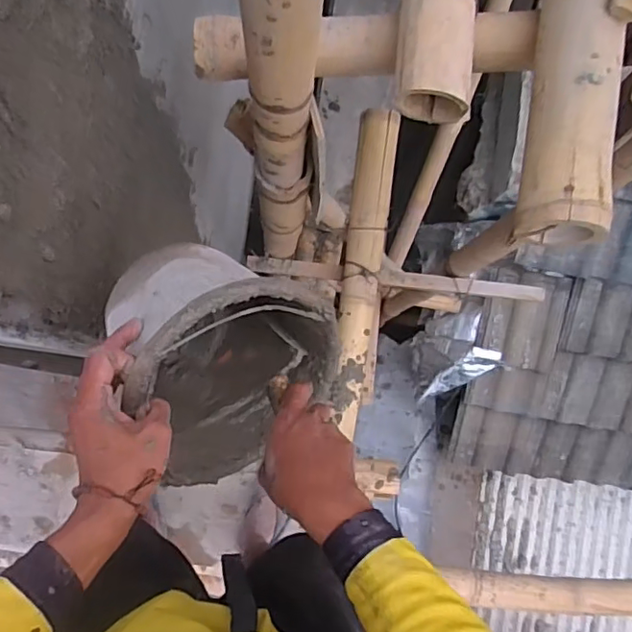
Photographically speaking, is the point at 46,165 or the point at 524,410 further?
the point at 524,410

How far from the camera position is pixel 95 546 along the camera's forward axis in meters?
0.38

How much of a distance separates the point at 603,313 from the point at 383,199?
1.34 meters

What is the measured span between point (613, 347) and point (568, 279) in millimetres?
329

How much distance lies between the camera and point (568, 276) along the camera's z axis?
2.25 meters

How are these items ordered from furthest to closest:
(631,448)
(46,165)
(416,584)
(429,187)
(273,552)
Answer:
(631,448), (429,187), (273,552), (46,165), (416,584)

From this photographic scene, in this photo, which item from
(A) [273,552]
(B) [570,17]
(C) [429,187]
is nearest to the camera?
(B) [570,17]

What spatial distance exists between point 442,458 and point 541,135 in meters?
2.18

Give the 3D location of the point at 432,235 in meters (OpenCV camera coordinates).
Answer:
(0.524, -0.360, 2.574)

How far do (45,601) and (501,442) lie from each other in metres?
2.32

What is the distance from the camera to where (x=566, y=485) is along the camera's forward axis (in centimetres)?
263.5

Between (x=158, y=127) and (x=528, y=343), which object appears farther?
(x=528, y=343)

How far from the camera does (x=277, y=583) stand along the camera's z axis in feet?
3.58

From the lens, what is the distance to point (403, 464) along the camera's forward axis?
103.44 inches

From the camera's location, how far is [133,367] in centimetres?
44.4

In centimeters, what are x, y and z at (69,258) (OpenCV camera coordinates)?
(-24.5, -5.7, 55.3)

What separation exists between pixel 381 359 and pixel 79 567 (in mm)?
2453

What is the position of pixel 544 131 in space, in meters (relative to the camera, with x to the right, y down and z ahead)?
(0.210, -0.170, 0.533)

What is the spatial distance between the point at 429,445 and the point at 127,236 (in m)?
2.07

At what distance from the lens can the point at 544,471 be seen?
8.189 feet

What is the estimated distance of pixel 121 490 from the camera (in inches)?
15.35

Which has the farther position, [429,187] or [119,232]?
[429,187]

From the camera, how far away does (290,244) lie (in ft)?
4.67
